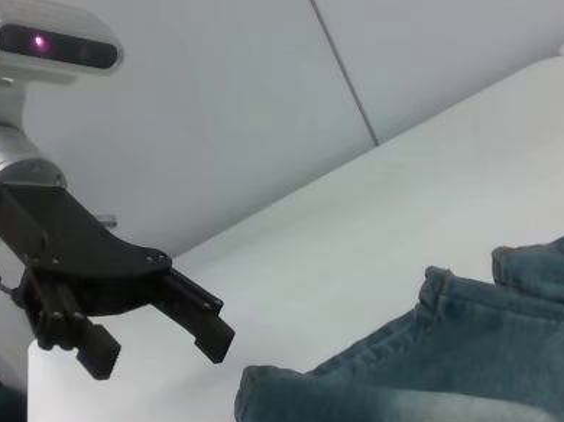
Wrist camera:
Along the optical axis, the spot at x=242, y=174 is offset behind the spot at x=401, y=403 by 41.5 cm.
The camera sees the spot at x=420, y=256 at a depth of 62.2 cm.
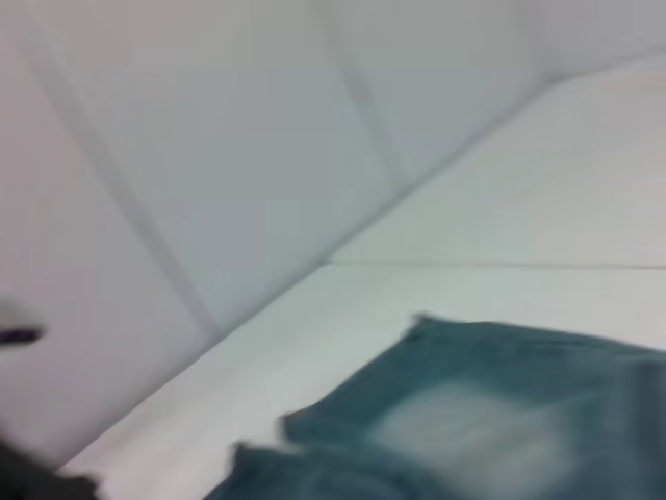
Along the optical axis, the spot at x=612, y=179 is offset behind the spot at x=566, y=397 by 27.2 cm.
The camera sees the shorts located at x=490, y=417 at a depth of 43.9 cm.
